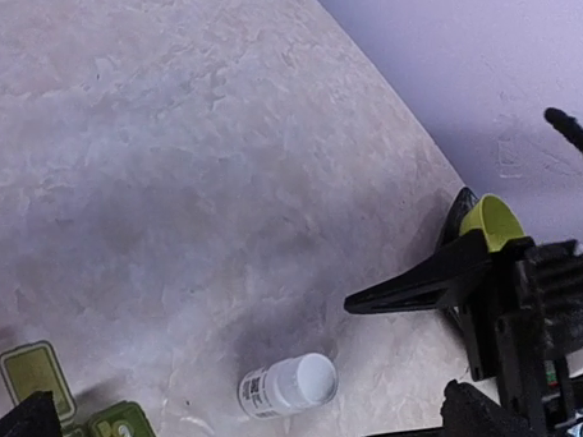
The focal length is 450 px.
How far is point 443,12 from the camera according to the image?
1.947 feet

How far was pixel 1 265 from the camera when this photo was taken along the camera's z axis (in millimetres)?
212

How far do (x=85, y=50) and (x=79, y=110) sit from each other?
65 millimetres

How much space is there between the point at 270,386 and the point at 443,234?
0.937 ft

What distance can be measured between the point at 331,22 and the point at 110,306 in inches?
20.12

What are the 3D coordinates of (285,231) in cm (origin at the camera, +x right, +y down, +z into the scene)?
(-0.4, 1.0, 35.1)

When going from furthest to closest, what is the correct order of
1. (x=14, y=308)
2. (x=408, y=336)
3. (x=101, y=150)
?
(x=408, y=336)
(x=101, y=150)
(x=14, y=308)

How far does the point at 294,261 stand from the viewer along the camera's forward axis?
1.125 feet

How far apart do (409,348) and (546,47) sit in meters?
0.45

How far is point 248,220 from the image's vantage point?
0.33m

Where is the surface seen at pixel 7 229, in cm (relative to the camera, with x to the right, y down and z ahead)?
(-16.1, 0.8, 22.2)

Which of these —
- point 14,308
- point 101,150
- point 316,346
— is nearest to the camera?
point 14,308

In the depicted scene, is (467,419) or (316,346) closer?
(467,419)

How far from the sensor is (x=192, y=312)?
0.892 feet

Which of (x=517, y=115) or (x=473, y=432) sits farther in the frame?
(x=517, y=115)

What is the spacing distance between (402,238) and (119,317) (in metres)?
0.29

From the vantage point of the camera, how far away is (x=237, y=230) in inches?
12.75

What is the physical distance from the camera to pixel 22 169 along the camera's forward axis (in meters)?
0.24

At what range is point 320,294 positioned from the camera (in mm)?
343

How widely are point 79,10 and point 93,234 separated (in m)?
0.21

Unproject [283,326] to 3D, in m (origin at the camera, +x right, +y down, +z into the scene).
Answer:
(-0.005, 0.075, 0.308)

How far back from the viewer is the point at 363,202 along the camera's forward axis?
43.1 centimetres

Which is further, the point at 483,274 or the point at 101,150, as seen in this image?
the point at 101,150
